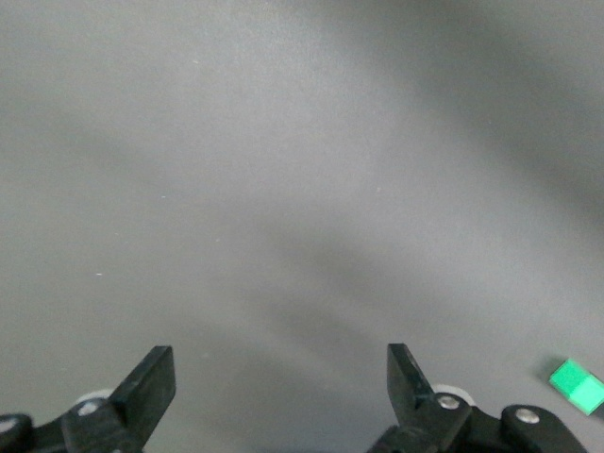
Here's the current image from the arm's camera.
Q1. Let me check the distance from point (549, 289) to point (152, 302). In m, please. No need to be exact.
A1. ~0.46 metres

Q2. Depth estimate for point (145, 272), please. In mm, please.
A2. ~422 millimetres

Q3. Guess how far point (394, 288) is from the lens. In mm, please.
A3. ~423 millimetres

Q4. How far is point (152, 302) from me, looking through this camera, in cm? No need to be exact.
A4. ~43 centimetres

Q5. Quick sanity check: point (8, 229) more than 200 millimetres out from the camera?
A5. Yes

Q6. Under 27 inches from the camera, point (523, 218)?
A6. Yes

